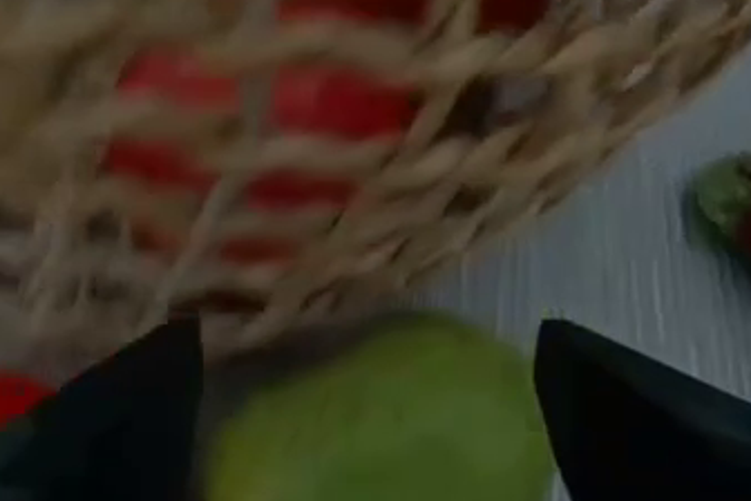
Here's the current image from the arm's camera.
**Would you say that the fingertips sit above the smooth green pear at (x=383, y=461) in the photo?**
yes

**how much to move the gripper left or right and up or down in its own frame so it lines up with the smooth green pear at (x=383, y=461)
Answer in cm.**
right: 0.2 centimeters, then down: 3.2 centimeters

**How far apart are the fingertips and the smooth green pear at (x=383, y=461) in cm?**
3.6 centimeters

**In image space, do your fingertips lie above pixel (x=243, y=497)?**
yes

